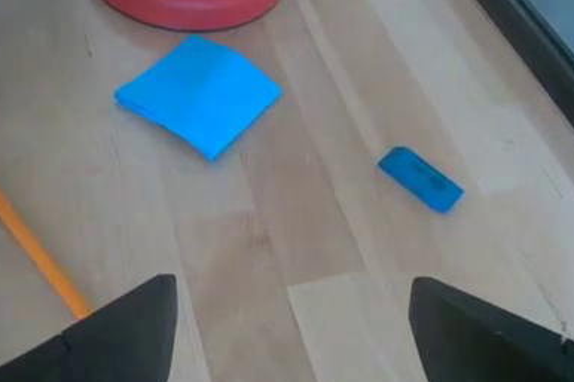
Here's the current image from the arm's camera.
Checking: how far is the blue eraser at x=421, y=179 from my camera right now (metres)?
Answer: The blue eraser at x=421, y=179 sits about 0.289 metres away.
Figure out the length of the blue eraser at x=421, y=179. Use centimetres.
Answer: Approximately 4.9 centimetres.
